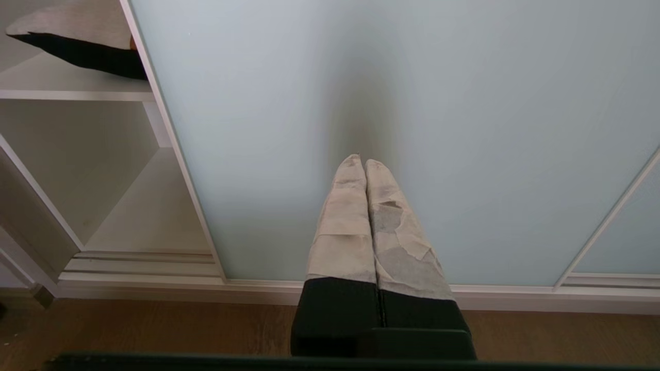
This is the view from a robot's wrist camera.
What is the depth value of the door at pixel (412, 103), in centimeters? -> The depth is 51.4cm.
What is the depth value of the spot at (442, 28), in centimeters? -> Close to 44.5cm.
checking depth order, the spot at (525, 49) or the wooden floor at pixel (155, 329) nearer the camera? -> Looks like the spot at (525, 49).
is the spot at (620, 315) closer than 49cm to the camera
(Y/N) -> N.
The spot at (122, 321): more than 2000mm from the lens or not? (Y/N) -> N.
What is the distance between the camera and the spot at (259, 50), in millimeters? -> Maybe 472mm.
